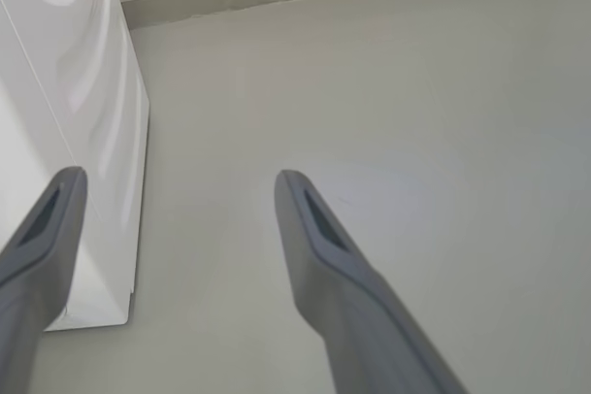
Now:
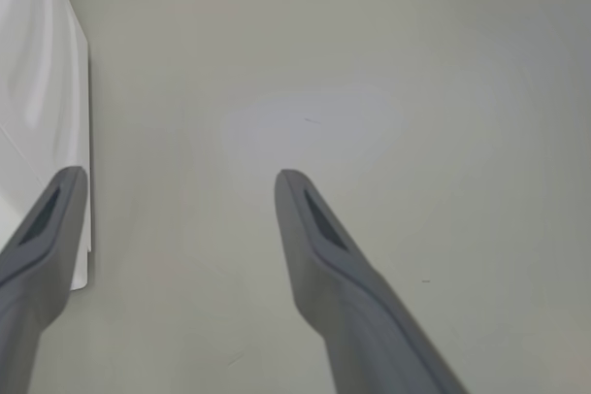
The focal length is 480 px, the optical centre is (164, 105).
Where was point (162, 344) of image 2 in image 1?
[187, 389]
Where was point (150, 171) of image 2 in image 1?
[193, 230]
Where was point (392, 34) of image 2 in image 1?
[430, 133]
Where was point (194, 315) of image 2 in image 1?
[218, 368]
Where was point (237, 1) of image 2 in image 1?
[288, 83]
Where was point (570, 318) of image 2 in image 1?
out of view
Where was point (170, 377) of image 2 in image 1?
out of view
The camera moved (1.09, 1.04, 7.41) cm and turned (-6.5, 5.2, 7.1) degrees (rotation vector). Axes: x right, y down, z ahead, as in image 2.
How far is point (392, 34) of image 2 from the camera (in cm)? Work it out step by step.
Match in image 1: (430, 133)
Lens distortion: small
With the camera's turn undone = (430, 133) rotated by (6.5, -5.2, -7.1) degrees = (375, 49)
Disparity in x = 375 − 392 = -17 px
Pixels from centre = 375 − 164 = 211 px
Depth = (focal length × move right − pixels from centre × move ahead) ÷ disparity = (480 × 1.09 − 211 × 7.41) ÷ (-17) = (523.2 − 1563.51) ÷ (-17) = -1040.31 ÷ (-17) = 61.2 cm
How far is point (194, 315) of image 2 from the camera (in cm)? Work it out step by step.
Match in image 1: (218, 368)
Lens distortion: small
With the camera's turn undone = (218, 368) rotated by (6.5, -5.2, -7.1) degrees = (199, 294)
Disparity in y = 294 − 315 = -21 px
Pixels from centre = 294 − 105 = 189 px
Depth = (focal length × move down − pixels from centre × move ahead) ÷ disparity = (480 × 1.04 − 189 × 7.41) ÷ (-21) = (499.2 − 1400.49) ÷ (-21) = -901.29 ÷ (-21) = 42.9 cm
